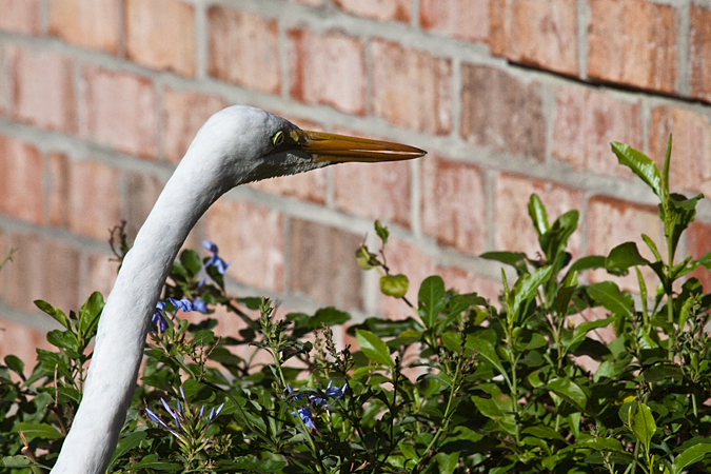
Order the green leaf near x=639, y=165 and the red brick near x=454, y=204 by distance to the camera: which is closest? green leaf
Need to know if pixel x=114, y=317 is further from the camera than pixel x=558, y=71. No
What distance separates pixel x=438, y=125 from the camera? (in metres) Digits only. 1.57
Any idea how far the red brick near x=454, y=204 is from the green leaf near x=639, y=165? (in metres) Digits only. 0.43
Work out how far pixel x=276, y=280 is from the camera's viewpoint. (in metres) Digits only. 1.75
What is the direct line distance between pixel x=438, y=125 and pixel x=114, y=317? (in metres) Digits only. 0.67
